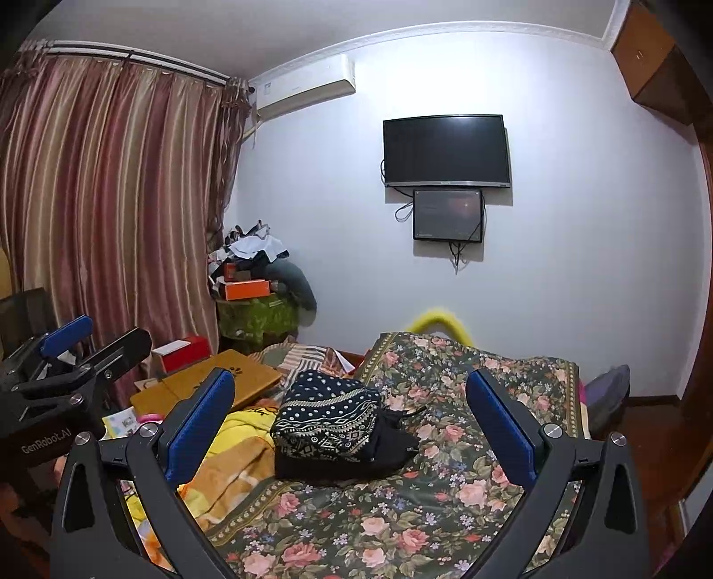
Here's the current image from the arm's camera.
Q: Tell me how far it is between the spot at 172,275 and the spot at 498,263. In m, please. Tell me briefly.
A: Estimated: 2.02 m.
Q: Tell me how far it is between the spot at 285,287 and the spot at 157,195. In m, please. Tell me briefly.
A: Estimated: 1.11 m.
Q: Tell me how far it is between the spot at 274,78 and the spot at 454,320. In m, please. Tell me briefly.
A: Estimated: 2.29 m.
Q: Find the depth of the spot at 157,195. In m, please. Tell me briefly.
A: 1.43 m or so.
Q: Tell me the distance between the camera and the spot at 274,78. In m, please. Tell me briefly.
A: Maybe 1.68 m.
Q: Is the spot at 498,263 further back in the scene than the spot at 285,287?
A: no
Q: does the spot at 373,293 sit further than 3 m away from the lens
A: no
